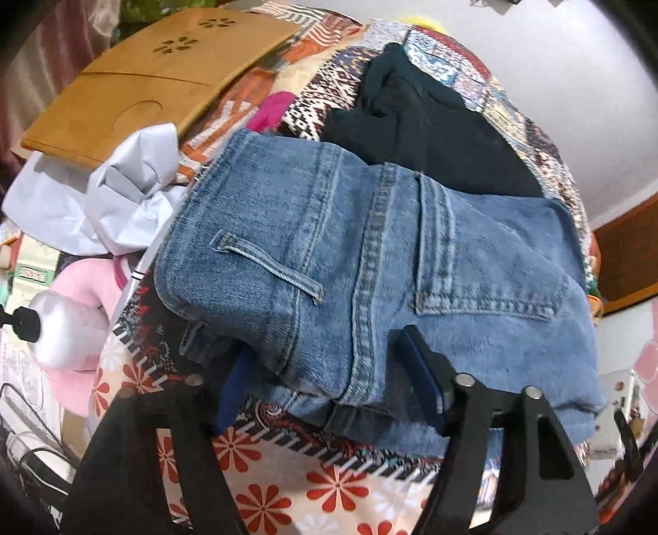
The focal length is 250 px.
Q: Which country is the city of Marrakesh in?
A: Marrakesh is in Morocco.
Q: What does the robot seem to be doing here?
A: Handling or folding denim clothing
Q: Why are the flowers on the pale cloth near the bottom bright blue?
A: The bold flowers on that cloth are actually red-orange, not bright blue.
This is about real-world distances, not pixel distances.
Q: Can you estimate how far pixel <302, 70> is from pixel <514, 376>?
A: 14.8 in
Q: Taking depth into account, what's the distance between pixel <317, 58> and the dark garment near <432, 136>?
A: 9.6 in
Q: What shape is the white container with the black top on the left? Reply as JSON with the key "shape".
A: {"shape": "rounded bottle"}
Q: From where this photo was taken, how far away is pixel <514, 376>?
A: 4.2 in
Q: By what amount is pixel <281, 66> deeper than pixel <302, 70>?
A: 6.6 in
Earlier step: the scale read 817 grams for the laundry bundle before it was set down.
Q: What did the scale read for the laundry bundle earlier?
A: 817 grams
